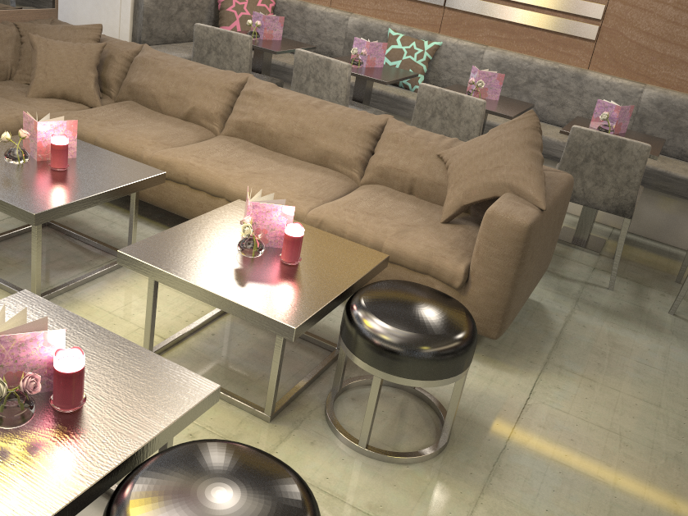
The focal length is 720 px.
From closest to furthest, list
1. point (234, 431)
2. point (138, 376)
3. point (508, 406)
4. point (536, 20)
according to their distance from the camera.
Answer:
point (138, 376) < point (234, 431) < point (508, 406) < point (536, 20)

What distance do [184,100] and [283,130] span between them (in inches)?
23.6

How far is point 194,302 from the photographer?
2.87 m

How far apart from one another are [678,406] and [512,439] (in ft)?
2.63

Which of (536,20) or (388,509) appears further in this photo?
(536,20)

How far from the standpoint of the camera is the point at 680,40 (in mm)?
4451

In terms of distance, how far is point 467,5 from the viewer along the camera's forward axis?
4.96 meters

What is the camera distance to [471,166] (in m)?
2.92

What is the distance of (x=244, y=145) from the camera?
3.46 m

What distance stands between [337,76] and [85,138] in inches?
54.6

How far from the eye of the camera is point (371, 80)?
4.21 m

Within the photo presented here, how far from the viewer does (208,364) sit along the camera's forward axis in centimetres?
252

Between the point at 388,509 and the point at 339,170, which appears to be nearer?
the point at 388,509

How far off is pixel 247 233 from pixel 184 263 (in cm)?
22

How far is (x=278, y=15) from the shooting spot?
5471mm

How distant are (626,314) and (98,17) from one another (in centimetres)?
383

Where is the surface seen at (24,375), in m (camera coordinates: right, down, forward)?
(-0.69, 0.25, 1.58)

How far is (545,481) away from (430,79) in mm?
3419

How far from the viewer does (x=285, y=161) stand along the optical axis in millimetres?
3373

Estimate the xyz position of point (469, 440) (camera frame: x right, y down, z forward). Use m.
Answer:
(0.41, 0.59, 2.40)

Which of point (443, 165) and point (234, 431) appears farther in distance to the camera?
point (443, 165)

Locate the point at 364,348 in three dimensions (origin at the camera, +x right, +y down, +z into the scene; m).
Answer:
(0.06, 0.26, 2.12)

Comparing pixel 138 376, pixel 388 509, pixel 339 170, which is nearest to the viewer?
pixel 138 376
